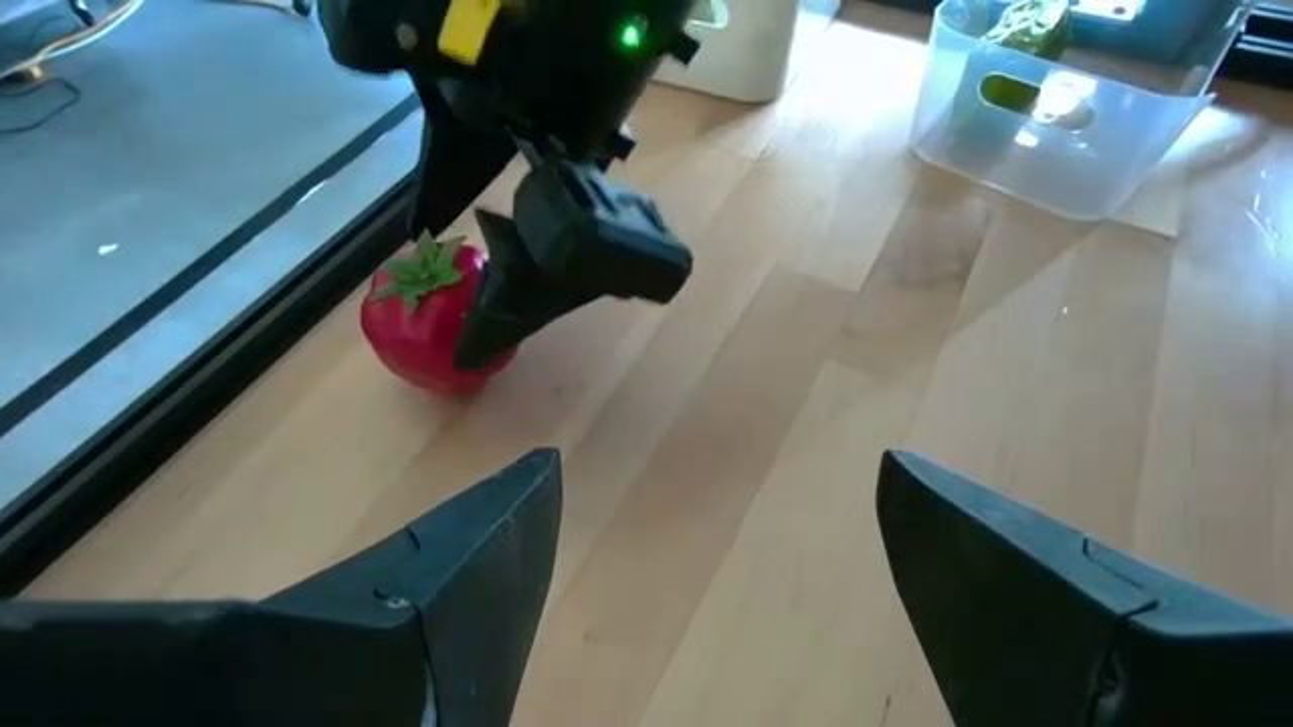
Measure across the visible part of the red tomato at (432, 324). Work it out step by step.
Actual size ≈ 6.2 cm
Edge pixels: (411, 255), (455, 394)
Apparent size = sqrt((455 - 411)^2 + (394 - 255)^2) = 146 px
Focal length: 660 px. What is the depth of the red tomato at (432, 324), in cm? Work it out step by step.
Distance from the camera = focal length * actual size / apparent size = 660 * 6.2 / 146 = 28.0 cm
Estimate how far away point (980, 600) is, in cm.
7.6
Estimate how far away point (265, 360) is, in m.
0.322
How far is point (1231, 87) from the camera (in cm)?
44.1
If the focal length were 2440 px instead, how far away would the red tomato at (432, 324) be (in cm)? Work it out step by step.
Distance from the camera = focal length * actual size / apparent size = 2440 * 6.2 / 146 = 103.6 cm
